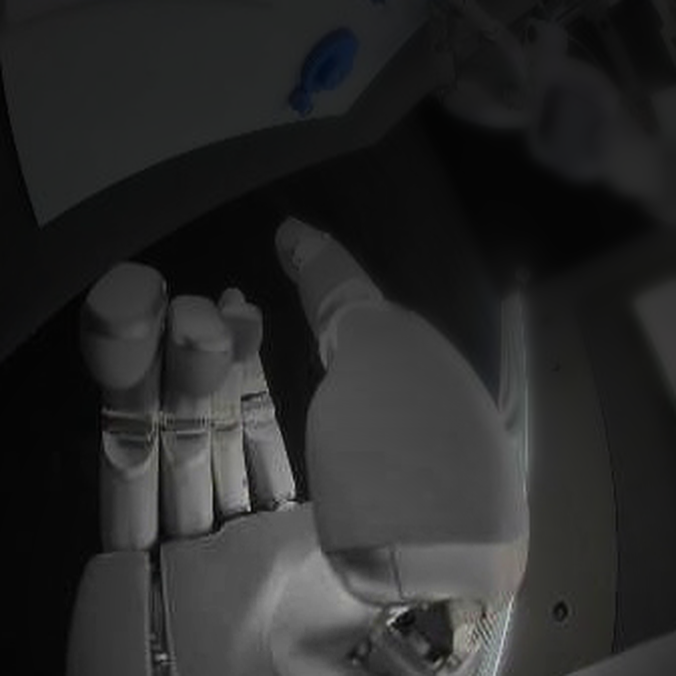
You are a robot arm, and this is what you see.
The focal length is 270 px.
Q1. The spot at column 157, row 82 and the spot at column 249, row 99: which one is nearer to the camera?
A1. The spot at column 157, row 82, it seems.

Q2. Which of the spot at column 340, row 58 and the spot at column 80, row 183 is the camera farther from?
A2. The spot at column 340, row 58 is deeper.

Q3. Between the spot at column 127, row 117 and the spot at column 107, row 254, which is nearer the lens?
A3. The spot at column 127, row 117.

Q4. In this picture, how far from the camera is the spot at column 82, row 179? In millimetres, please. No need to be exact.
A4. Approximately 103mm.

